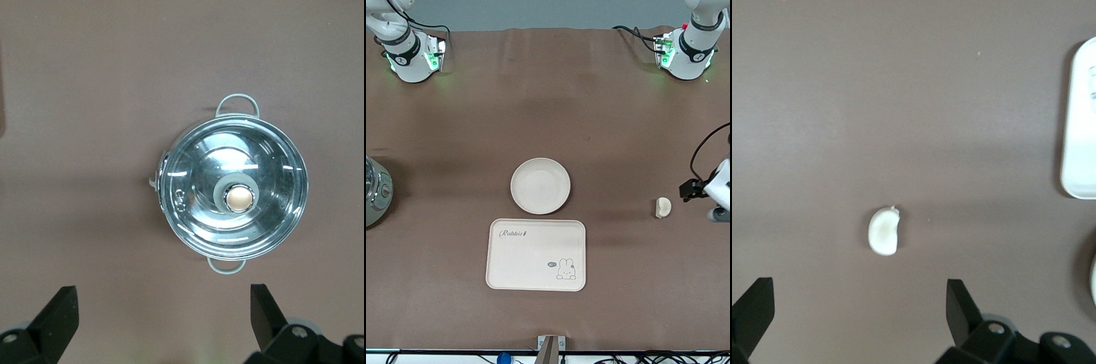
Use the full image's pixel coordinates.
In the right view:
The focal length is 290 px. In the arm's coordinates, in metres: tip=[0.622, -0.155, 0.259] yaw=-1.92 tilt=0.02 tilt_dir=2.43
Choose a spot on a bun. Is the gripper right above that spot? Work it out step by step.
Bun: pixel (883, 231)
Going straight down, the gripper lands at: (873, 207)
Error right in the image ~ 0.016 m
Error up in the image ~ -0.032 m
Image right, in the arm's axes = (cos(yaw), sin(yaw)) = (cos(-1.92), sin(-1.92)) = (-0.342, -0.940)
Image up, in the arm's axes = (-sin(yaw), cos(yaw)) = (0.940, -0.342)
Move = error right * image right + error up * image up = 0.016 * (-0.342, -0.940) + (-0.032) * (0.940, -0.342) = (-0.036, -0.004) m
Goal = tip + move = (0.622, -0.155) + (-0.036, -0.004) = (0.586, -0.159) m
Distance to move = sqrt((-0.036)**2 + (-0.004)**2) = 0.036 m
Lined up (within 0.02 m)? 0.036 >= 0.02, so no
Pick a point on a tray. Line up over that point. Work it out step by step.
Tray: pixel (1092, 122)
Going straight down, the gripper lands at: (873, 207)
Error right in the image ~ 0.313 m
Error up in the image ~ 0.116 m
Image right, in the arm's axes = (cos(yaw), sin(yaw)) = (cos(-1.92), sin(-1.92)) = (-0.342, -0.940)
Image up, in the arm's axes = (-sin(yaw), cos(yaw)) = (0.940, -0.342)
Move = error right * image right + error up * image up = 0.313 * (-0.342, -0.940) + 0.116 * (0.940, -0.342) = (0.002, -0.334) m
Goal = tip + move = (0.622, -0.155) + (0.002, -0.334) = (0.624, -0.489) m
Distance to move = sqrt(0.002**2 + (-0.334)**2) = 0.334 m
Lined up before the move (within 0.02 m)? 0.334 >= 0.02, so no
